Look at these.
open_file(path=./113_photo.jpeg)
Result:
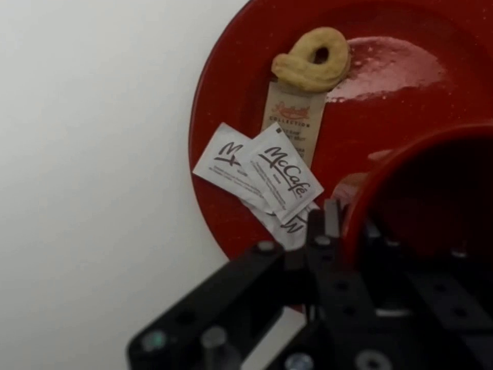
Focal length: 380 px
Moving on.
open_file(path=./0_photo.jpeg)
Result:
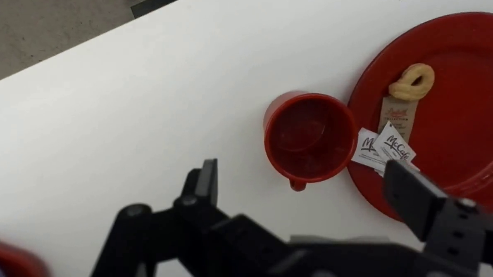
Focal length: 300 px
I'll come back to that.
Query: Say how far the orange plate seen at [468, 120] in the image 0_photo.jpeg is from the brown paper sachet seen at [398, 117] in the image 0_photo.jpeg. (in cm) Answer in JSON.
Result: {"answer_cm": 9.1}
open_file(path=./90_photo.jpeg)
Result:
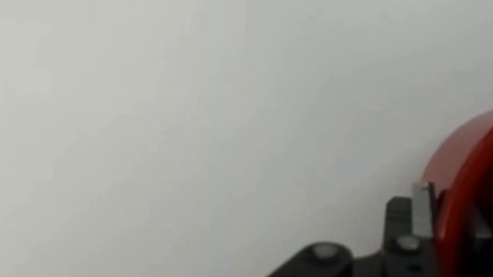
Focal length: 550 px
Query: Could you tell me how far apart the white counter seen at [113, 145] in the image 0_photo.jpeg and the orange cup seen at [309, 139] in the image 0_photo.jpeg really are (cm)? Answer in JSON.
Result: {"answer_cm": 25.1}
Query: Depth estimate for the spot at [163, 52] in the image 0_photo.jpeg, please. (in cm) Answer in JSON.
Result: {"answer_cm": 35.8}
